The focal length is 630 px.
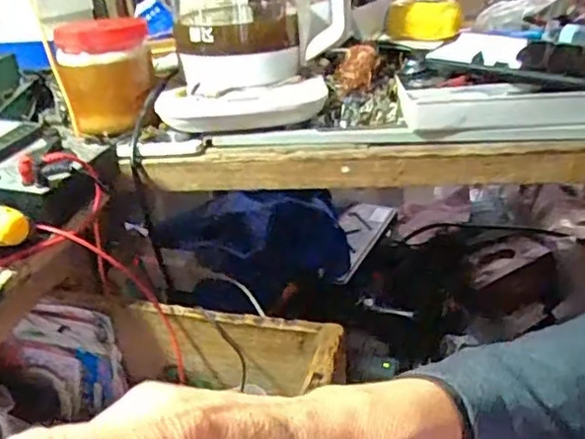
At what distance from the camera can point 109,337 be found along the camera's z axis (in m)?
0.532

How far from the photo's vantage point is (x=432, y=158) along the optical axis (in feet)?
1.784

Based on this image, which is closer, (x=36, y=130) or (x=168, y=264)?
(x=36, y=130)

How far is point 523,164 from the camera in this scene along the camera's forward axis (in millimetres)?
533

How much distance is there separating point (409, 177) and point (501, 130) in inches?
3.35

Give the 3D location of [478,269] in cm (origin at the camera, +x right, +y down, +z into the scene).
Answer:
(25.0, 6.8, 85.2)

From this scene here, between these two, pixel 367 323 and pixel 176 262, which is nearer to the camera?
pixel 176 262

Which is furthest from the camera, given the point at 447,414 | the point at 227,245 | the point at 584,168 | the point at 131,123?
the point at 227,245

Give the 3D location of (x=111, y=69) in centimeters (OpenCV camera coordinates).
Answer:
(-18.2, -15.1, 62.5)

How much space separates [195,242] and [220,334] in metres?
0.344

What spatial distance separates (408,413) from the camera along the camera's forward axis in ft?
0.872

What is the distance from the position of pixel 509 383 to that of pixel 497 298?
53.4 cm

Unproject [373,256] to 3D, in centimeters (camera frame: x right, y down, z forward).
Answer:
(11.8, 5.3, 92.0)

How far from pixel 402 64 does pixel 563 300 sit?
1.259 feet

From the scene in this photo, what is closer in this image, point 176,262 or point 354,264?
point 176,262

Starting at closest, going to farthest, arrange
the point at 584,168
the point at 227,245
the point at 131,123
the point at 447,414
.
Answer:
the point at 447,414 → the point at 584,168 → the point at 131,123 → the point at 227,245

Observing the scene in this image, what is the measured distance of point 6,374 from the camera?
53.4cm

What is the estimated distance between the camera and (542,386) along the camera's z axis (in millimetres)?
313

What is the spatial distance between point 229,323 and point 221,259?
0.350m

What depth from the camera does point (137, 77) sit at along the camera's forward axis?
640 millimetres

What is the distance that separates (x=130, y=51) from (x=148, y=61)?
2.1 centimetres

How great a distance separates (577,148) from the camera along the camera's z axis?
20.66 inches

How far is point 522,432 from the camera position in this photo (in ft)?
0.985
